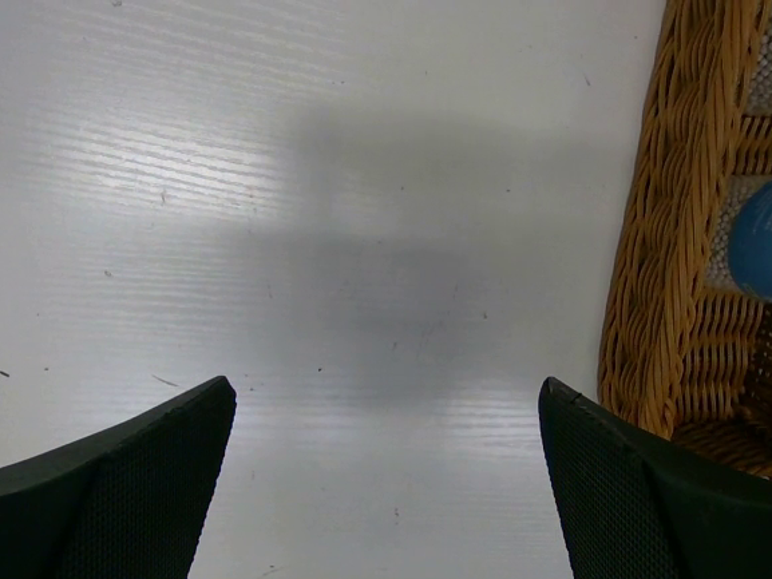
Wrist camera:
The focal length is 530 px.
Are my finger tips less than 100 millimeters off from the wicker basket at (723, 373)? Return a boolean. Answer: false
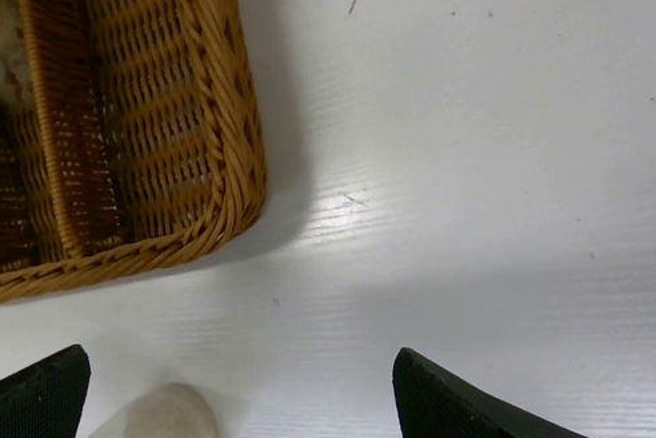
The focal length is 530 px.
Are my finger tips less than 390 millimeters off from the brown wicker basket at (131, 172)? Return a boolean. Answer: true
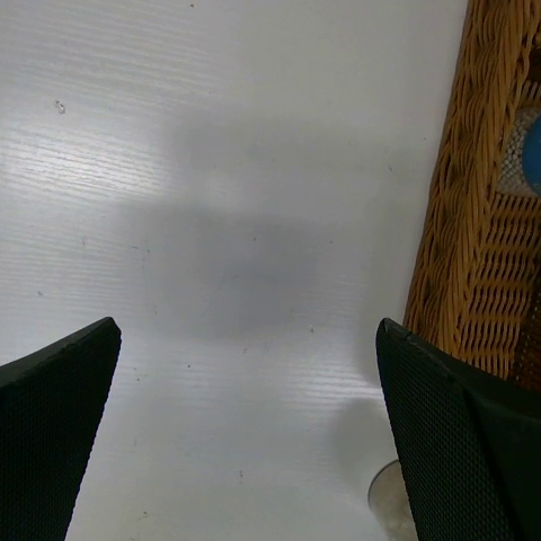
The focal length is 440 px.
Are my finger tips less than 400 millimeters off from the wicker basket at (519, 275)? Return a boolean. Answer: true
